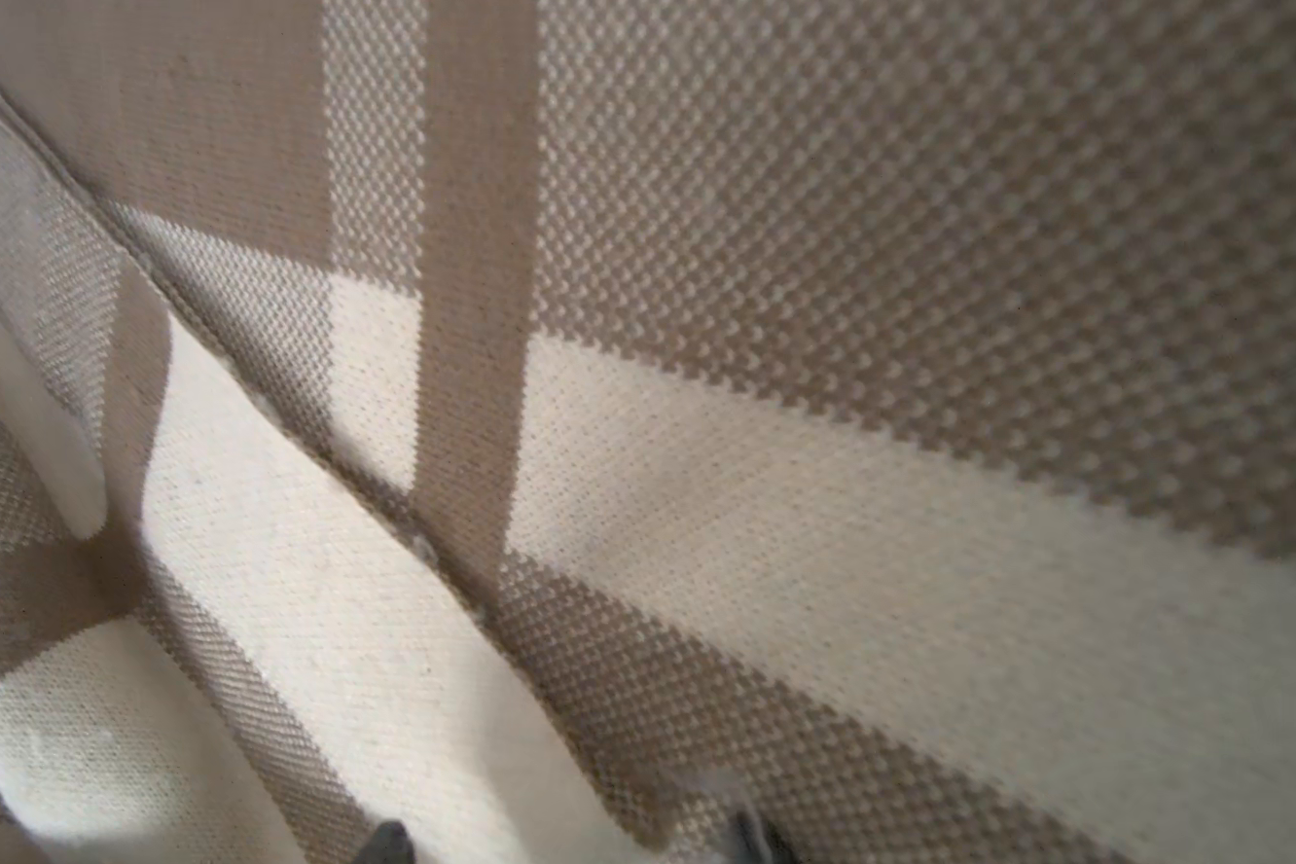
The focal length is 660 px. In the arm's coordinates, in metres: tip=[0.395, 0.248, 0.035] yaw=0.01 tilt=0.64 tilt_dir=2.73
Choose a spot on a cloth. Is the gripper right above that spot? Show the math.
Cloth: pixel (626, 344)
Spot straight below the gripper: (579, 834)
Offset right in the image ≈ 0.005 m
Offset up in the image ≈ 0.065 m
Image right, in the arm's axes = (cos(yaw), sin(yaw)) = (cos(0.01), sin(0.01)) = (1.000, 0.010)
Image up, in the arm's axes = (-sin(yaw), cos(yaw)) = (-0.010, 1.000)
Move = offset right * image right + offset up * image up = 0.005 * (1.000, 0.010) + 0.065 * (-0.010, 1.000) = (0.004, 0.065) m
Goal = tip + move = (0.395, 0.248) + (0.004, 0.065) = (0.399, 0.313) m
Length of the move = sqrt(0.004^2 + 0.065^2) = 0.065 m
Lined up (within 0.02 m)? 0.065 >= 0.02, so no
